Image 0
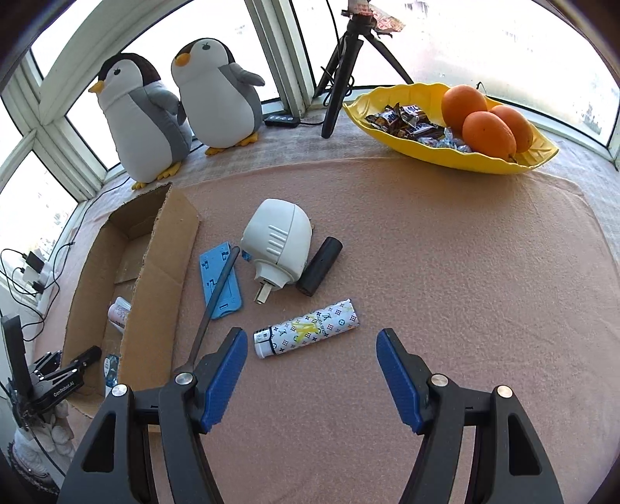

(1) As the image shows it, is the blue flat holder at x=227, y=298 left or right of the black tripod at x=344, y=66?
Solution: Left.
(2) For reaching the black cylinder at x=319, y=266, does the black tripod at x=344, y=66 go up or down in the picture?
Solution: Down.
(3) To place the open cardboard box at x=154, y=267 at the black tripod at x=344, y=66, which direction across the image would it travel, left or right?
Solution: Right.
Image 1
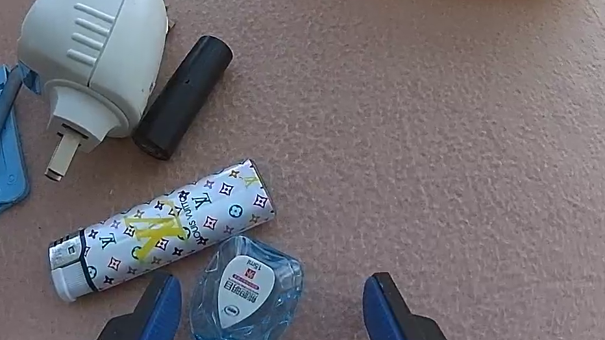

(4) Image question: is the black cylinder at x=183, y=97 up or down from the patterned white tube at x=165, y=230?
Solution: Up.
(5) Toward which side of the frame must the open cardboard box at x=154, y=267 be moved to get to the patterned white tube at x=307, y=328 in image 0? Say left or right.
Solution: Right.
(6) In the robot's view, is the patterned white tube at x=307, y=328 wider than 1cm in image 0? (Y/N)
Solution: Y.
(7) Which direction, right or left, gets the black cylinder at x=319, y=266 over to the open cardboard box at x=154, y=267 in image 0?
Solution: Left.
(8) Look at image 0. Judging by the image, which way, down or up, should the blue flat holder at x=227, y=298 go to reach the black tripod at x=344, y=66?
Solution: Up.
